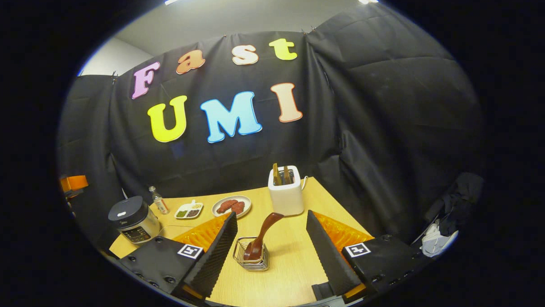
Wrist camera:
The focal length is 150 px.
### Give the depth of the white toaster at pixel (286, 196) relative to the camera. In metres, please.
That's 0.509 m.

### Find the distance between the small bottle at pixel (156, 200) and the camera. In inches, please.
The camera is 23.2 in from the small bottle at pixel (156, 200).

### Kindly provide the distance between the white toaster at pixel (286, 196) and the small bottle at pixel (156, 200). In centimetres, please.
The distance is about 73.0 cm.

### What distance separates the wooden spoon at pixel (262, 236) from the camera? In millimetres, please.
Roughly 306 mm.

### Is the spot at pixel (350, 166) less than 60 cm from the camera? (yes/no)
no

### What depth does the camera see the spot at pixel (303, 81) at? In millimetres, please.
955 mm, roughly.

